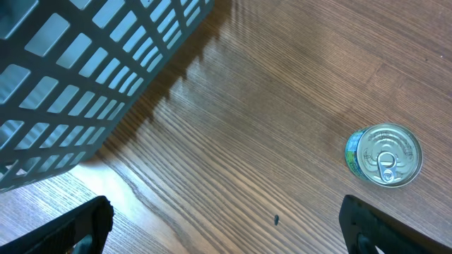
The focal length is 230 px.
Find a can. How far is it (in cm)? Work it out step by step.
Pixel: (383, 151)
Opposite edges: (384, 123), (384, 186)
Apparent span = 186 - 123 = 63 px
Real span ≈ 7.3 cm
Distance from the camera = focal length · real span / apparent span = 230 · 7.3 / 63 = 26.7 cm
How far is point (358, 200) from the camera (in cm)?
8.5
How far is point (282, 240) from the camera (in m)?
0.29
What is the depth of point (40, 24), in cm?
12.0
